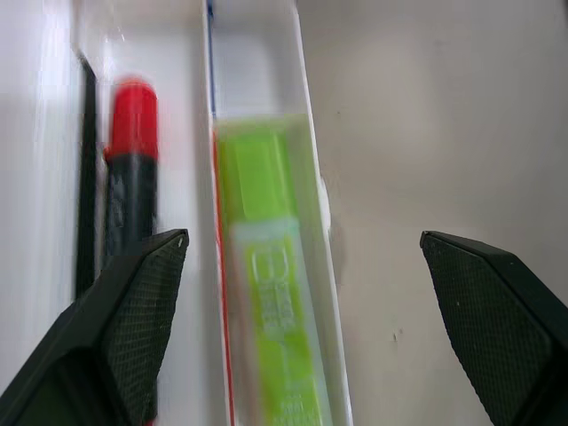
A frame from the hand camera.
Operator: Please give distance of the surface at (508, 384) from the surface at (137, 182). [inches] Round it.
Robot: 5 inches.
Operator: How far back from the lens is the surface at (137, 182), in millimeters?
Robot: 122 millimeters.
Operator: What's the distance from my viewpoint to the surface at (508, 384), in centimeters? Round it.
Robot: 7 centimeters.
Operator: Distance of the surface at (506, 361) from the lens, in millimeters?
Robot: 67 millimeters.
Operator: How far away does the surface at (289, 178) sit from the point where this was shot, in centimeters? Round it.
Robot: 13 centimeters.
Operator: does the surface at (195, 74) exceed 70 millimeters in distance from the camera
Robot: Yes.
